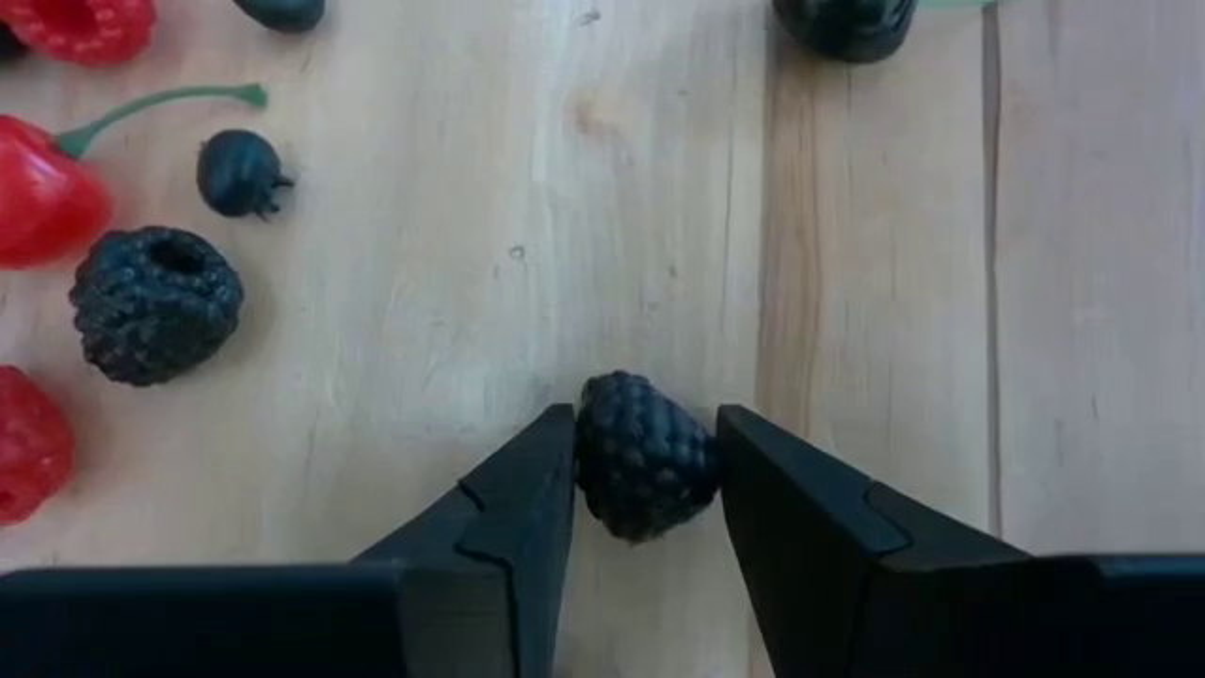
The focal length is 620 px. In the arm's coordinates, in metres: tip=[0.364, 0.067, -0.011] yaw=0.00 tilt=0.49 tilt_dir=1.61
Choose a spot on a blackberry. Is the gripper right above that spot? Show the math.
Blackberry: pixel (641, 452)
Spot straight below the gripper: (658, 441)
Gap right in the picture ≈ -0.004 m
Gap up in the picture ≈ -0.001 m
Picture right, in the arm's axes = (cos(yaw), sin(yaw)) = (cos(0.00), sin(0.00)) = (1.000, 0.000)
Picture up, in the arm's axes = (-sin(yaw), cos(yaw)) = (0.000, 1.000)
Move = gap right * picture right + gap up * picture up = -0.004 * (1.000, 0.000) + (-0.001) * (0.000, 1.000) = (-0.004, -0.001) m
New position = tip + move = (0.364, 0.067) + (-0.004, -0.001) = (0.360, 0.066) m
Length of the move = sqrt((-0.004)^2 + (-0.001)^2) = 0.004 m
Lined up (within 0.02 m)? 0.004 < 0.02, so yes
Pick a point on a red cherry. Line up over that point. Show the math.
Red cherry: pixel (38, 189)
Spot straight below the gripper: (658, 441)
Gap right in the picture ≈ -0.099 m
Gap up in the picture ≈ 0.040 m
Picture right, in the arm's axes = (cos(yaw), sin(yaw)) = (cos(0.00), sin(0.00)) = (1.000, 0.000)
Picture up, in the arm's axes = (-sin(yaw), cos(yaw)) = (0.000, 1.000)
Move = gap right * picture right + gap up * picture up = -0.099 * (1.000, 0.000) + 0.040 * (0.000, 1.000) = (-0.099, 0.040) m
New position = tip + move = (0.364, 0.067) + (-0.099, 0.040) = (0.265, 0.107) m
Length of the move = sqrt((-0.099)^2 + 0.040^2) = 0.107 m
Lined up before moving (within 0.02 m)? 0.107 >= 0.02, so no
